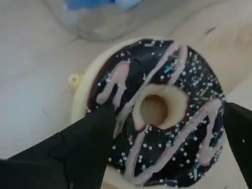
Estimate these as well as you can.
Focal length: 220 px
What is the depth gap between the gripper fingertips and the chocolate donut at (157, 109), along the approach direction only (millimetres)? Number only. Answer: 6
Where does the chocolate donut at (157, 109) sit laterally compared with the fingertips (millimetres)? Number only. Positive means right. Answer: -7
